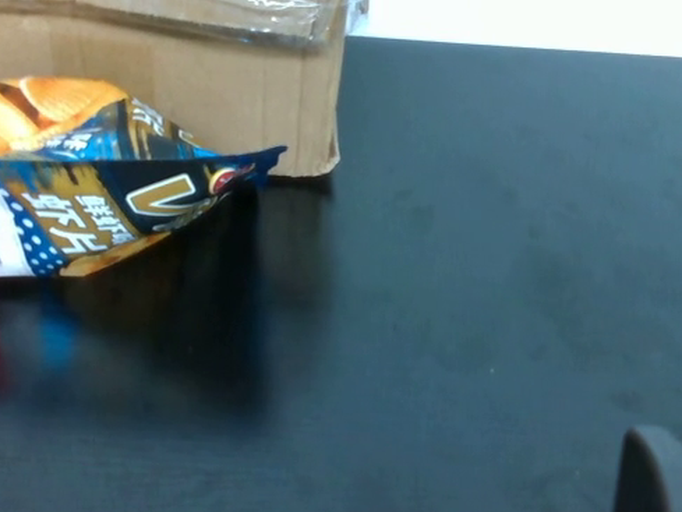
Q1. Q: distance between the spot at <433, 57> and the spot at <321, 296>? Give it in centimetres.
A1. About 28 cm.

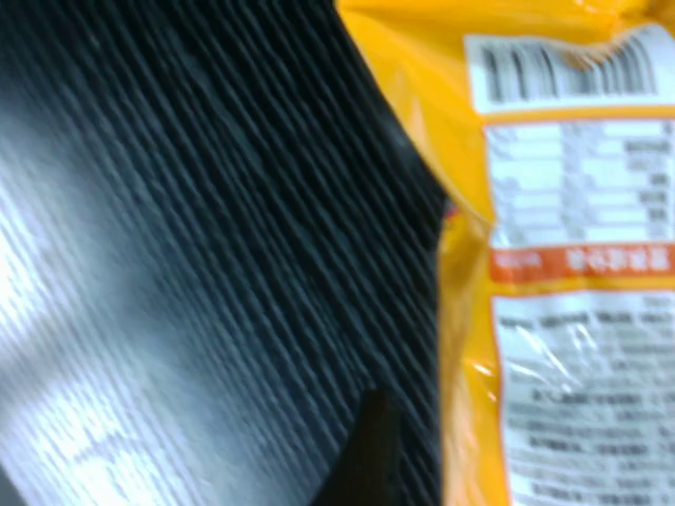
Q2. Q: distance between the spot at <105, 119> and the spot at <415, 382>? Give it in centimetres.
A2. About 13 cm.

